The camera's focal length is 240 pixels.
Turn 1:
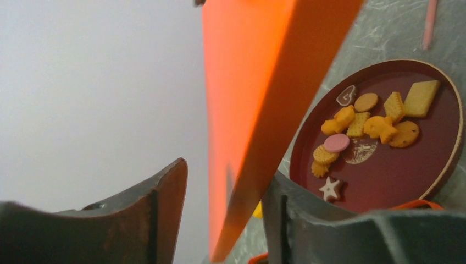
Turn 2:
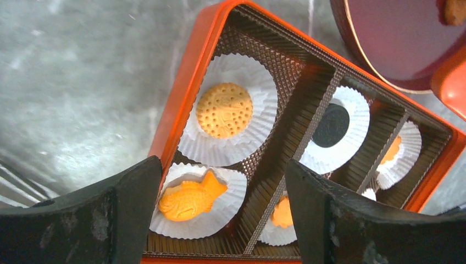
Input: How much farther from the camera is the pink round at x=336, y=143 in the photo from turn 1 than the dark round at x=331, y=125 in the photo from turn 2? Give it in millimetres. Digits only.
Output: 195
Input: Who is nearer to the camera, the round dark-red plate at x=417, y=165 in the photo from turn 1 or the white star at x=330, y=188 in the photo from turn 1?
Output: round dark-red plate
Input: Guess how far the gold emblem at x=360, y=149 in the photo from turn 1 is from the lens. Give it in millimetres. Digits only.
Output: 396
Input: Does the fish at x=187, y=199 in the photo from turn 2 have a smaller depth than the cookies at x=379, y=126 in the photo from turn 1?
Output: Yep.
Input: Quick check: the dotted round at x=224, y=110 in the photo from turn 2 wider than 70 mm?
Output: Nope.
